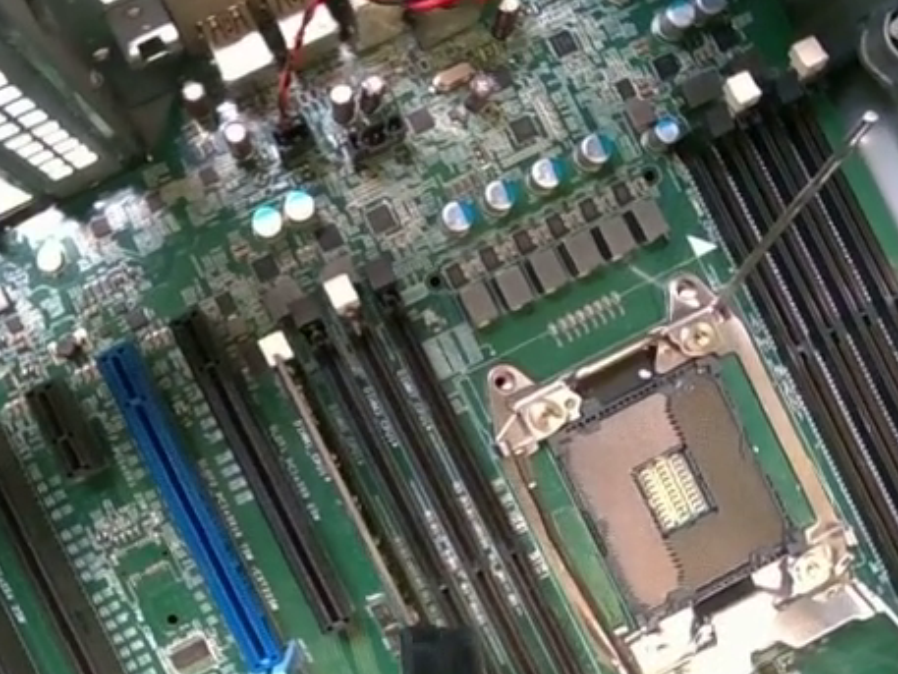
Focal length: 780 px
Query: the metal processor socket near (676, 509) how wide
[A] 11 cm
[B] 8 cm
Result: [B] 8 cm
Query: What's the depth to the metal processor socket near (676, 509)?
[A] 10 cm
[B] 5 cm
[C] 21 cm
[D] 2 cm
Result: [C] 21 cm
